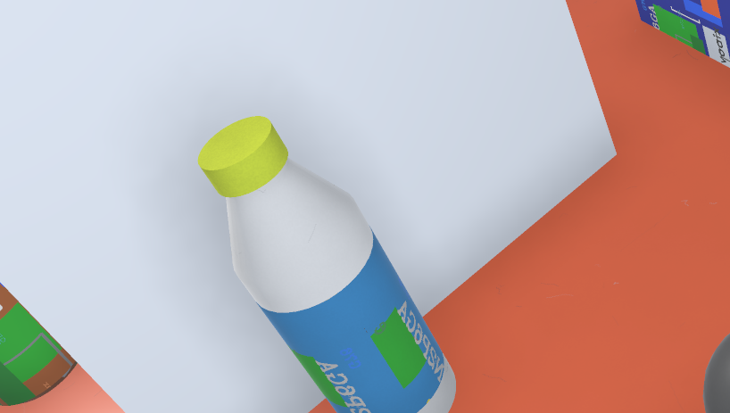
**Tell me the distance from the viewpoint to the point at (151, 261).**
34.8 cm

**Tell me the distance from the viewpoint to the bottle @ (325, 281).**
32.1 cm

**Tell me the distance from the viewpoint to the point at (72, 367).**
52.3 cm

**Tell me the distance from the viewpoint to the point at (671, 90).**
48.1 cm

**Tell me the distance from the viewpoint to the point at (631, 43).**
53.3 cm

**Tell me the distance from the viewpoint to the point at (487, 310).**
41.6 cm

